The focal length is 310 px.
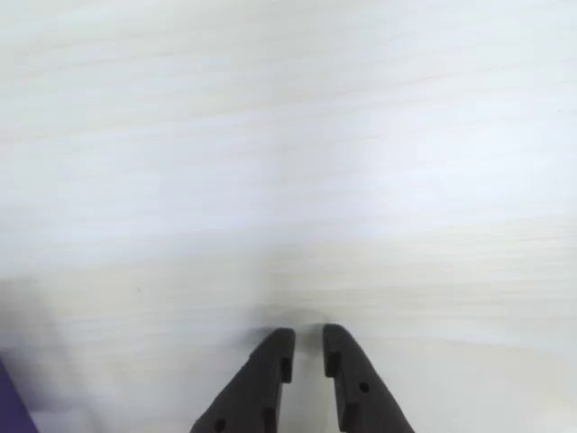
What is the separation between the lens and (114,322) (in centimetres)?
11.5

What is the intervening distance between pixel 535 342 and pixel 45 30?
0.621ft

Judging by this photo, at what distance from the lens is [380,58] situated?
92mm

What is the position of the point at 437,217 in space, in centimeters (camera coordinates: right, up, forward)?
(5.3, 0.6, 9.6)

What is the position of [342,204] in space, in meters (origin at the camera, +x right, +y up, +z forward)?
(0.025, 0.010, 0.099)

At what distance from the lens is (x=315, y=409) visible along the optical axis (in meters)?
0.11

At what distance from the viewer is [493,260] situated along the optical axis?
96 millimetres

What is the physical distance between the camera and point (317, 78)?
0.10 metres

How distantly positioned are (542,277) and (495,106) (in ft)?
0.17

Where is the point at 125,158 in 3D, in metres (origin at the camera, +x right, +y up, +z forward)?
(-0.046, 0.026, 0.105)

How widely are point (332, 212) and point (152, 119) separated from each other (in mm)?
65

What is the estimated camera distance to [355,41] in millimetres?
92

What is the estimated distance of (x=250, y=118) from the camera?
0.10 meters

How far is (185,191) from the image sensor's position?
104mm

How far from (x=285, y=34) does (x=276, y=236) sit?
6.1 cm

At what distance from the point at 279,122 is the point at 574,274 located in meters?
0.10

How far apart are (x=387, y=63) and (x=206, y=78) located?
2.14 inches

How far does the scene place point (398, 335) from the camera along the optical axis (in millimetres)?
103
